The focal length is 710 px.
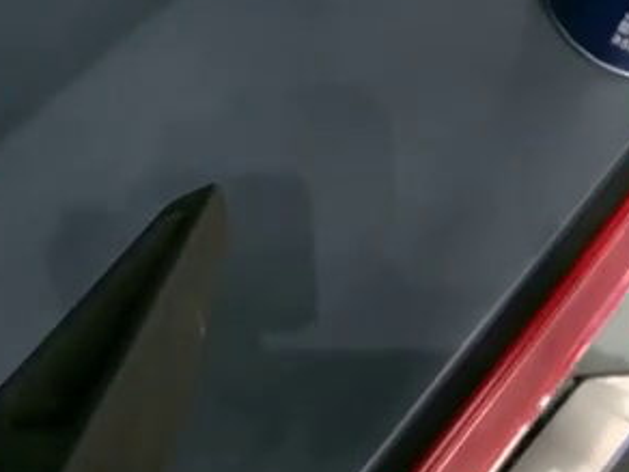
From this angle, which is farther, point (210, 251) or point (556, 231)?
point (556, 231)

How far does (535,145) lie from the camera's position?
20.8 cm

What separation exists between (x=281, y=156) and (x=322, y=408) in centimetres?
7.3

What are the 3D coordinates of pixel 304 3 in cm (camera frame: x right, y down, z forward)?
(-0.2, -7.3, 22.8)

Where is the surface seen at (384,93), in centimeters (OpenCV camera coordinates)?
(2.1, -4.3, 21.6)

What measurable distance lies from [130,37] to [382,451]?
0.142m

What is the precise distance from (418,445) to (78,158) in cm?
12.3

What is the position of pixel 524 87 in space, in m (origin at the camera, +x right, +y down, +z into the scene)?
(0.065, -0.046, 0.214)

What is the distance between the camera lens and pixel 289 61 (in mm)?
221

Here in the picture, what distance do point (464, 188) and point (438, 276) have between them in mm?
28

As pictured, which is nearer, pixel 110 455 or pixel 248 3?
pixel 110 455

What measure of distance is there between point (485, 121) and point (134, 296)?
0.443ft

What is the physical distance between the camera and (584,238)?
202mm

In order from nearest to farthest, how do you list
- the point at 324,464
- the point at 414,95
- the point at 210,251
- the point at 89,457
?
the point at 89,457, the point at 210,251, the point at 324,464, the point at 414,95

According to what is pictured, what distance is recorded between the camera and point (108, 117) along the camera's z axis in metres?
0.218

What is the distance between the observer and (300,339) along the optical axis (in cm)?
19.3

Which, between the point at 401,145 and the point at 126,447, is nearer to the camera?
the point at 126,447

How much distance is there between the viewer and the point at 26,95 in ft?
0.727

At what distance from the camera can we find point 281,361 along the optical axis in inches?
7.55

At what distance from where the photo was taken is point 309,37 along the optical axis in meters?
0.224

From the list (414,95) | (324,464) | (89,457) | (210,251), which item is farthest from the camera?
(414,95)

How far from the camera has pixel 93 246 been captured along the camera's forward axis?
20.5 centimetres
